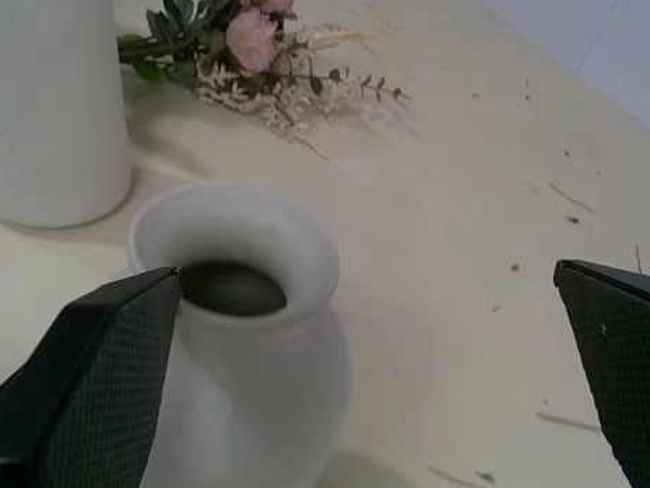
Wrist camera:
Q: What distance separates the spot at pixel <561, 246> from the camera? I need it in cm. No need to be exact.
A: ~39 cm
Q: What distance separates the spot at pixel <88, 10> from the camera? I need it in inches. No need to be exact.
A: ~9 in
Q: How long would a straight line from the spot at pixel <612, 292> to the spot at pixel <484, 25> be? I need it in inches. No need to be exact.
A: ~30 in
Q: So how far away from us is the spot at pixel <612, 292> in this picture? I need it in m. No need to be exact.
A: ~0.08 m
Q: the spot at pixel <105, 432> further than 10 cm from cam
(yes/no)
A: no
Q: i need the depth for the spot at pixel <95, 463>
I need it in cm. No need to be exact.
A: ~7 cm
